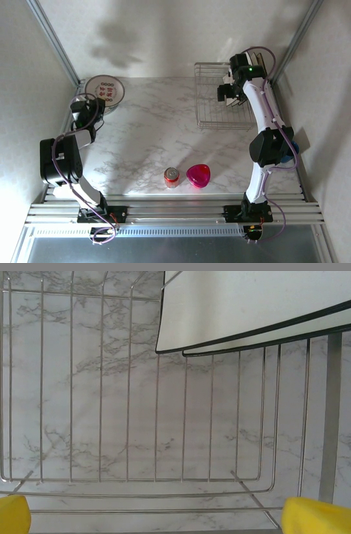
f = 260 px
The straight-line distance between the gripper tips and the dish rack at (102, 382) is 219 mm.
